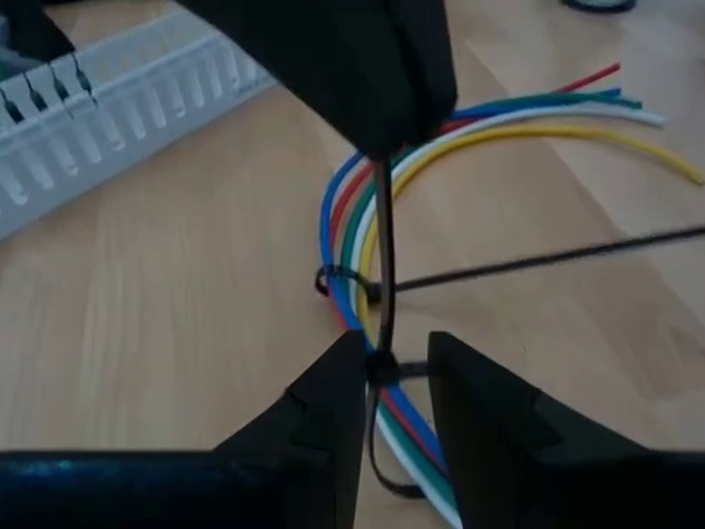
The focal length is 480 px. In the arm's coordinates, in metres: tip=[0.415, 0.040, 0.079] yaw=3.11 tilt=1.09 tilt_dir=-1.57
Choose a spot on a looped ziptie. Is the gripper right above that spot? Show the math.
Looped ziptie: pixel (332, 271)
Going straight down, the gripper lands at: (404, 351)
Gap right in the image ≈ -0.027 m
Gap up in the image ≈ 0.085 m
Image right, in the arm's axes = (cos(yaw), sin(yaw)) = (cos(3.11), sin(3.11)) = (-1.000, 0.032)
Image up, in the arm's axes = (-sin(yaw), cos(yaw)) = (-0.032, -1.000)
Move = gap right × image right + gap up × image up = -0.027 × (-1.000, 0.032) + 0.085 × (-0.032, -1.000) = (0.024, -0.086) m
New position = tip + move = (0.415, 0.040) + (0.024, -0.086) = (0.439, -0.046) m
Length of the move = √(0.024² + (-0.086)²) = 0.089 m
Lined up (within 0.02 m)? 0.089 ≥ 0.02, so no
